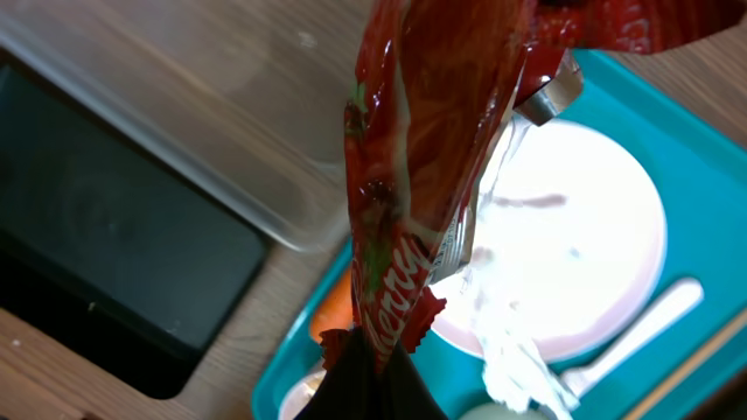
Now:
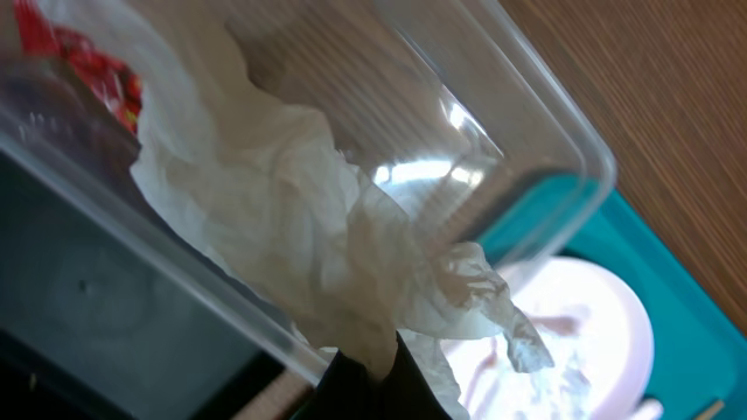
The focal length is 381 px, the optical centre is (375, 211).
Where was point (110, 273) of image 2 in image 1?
[124, 208]
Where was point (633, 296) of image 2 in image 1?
[627, 156]
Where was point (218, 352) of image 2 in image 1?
[222, 270]
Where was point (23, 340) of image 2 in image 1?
[78, 272]
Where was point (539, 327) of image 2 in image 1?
[527, 209]
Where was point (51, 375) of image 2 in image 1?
[103, 300]
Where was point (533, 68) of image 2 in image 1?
out of view
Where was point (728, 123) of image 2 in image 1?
out of view
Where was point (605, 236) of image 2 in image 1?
[586, 96]
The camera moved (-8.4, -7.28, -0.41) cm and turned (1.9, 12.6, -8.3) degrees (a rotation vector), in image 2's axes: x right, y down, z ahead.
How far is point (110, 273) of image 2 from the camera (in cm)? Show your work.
Same point in image 1: (124, 208)
Lens distortion: small
With the camera's turn undone = (124, 208) rotated by (-1.9, -12.6, 8.3) degrees = (-15, 171)
Disparity in x = -15 − 110 = -125 px
Pixels from centre = -15 − 375 = -390 px
Depth = (focal length × move right − pixels from centre × move ahead) ÷ disparity = (381 × (-8.4) − (-390) × (-0.41)) ÷ (-125) = (-3200.4 − 159.9) ÷ (-125) = -3360.3 ÷ (-125) = 26.9 cm
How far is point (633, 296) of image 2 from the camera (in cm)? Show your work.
Same point in image 1: (627, 156)
Lens distortion: small
With the camera's turn undone = (627, 156) rotated by (-1.9, -12.6, 8.3) degrees = (524, 201)
Disparity in x = 524 − 633 = -109 px
Pixels from centre = 524 − 375 = 149 px
Depth = (focal length × move right − pixels from centre × move ahead) ÷ disparity = (381 × (-8.4) − 149 × (-0.41)) ÷ (-109) = (-3200.4 − (-61.09)) ÷ (-109) = -3139.31 ÷ (-109) = 28.8 cm
